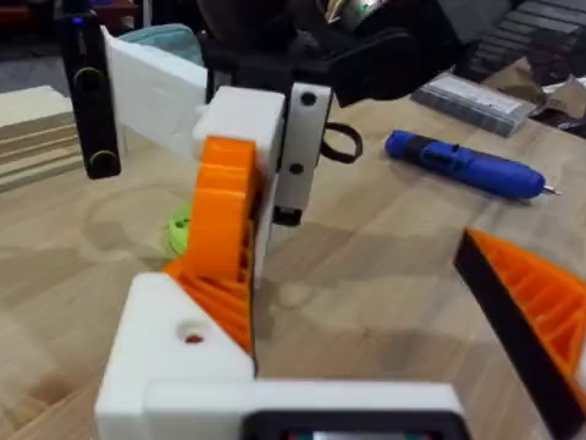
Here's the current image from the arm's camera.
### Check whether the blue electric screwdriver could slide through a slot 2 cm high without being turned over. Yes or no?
No

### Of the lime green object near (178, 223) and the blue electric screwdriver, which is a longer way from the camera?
The blue electric screwdriver

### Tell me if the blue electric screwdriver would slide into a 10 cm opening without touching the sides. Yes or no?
Yes

